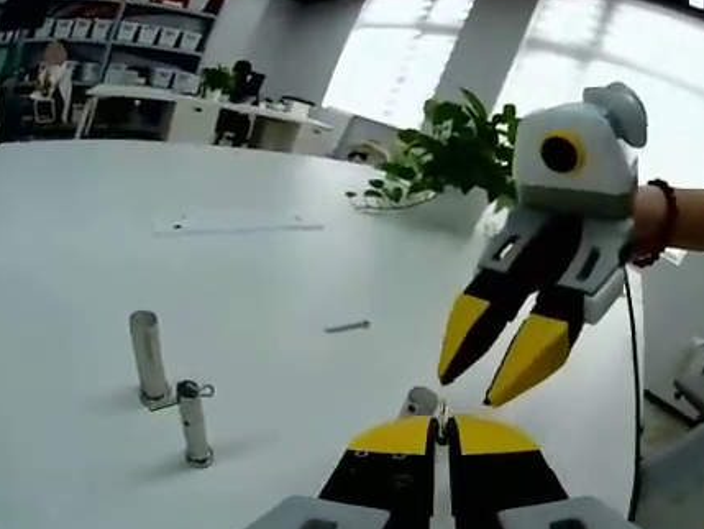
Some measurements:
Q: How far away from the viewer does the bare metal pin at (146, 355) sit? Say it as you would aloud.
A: one hundred eighty-five millimetres
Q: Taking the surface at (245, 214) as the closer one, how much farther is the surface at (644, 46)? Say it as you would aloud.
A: nine hundred thirty-nine millimetres
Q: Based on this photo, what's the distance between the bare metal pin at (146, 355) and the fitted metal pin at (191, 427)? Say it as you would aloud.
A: fifty-seven millimetres
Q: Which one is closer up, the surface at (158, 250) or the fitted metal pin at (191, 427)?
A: the fitted metal pin at (191, 427)
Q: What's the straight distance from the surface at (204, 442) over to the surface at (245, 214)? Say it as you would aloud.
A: four hundred thirty-three millimetres
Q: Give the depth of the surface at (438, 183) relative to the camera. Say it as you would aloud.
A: seven hundred eighty-four millimetres
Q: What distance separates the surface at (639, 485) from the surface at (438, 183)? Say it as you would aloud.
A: seven hundred twenty-two millimetres
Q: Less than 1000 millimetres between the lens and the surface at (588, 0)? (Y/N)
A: N
